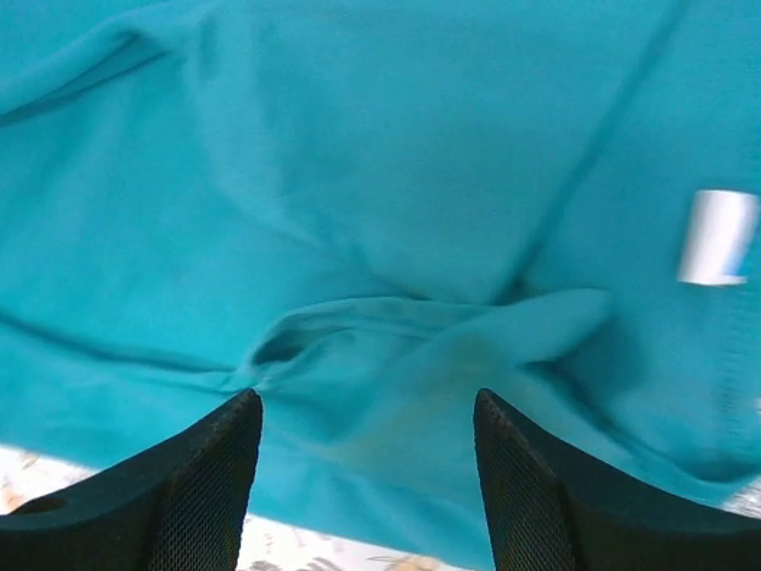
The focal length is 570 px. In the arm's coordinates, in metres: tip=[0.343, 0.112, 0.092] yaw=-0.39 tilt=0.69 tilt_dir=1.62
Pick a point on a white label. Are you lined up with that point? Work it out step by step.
White label: pixel (717, 235)
Spot straight below the gripper: (425, 339)
Offset right in the picture ≈ 0.087 m
Offset up in the picture ≈ 0.042 m
Picture right, in the arm's axes = (cos(yaw), sin(yaw)) = (cos(-0.39), sin(-0.39)) = (0.925, -0.380)
Picture up, in the arm's axes = (-sin(yaw), cos(yaw)) = (0.380, 0.925)
Move = offset right × picture right + offset up × picture up = 0.087 × (0.925, -0.380) + 0.042 × (0.380, 0.925) = (0.096, 0.006) m
New position = tip + move = (0.343, 0.112) + (0.096, 0.006) = (0.439, 0.118) m
Length of the move = √(0.096² + 0.006²) = 0.096 m
Lined up (within 0.02 m)? 0.096 ≥ 0.02, so no
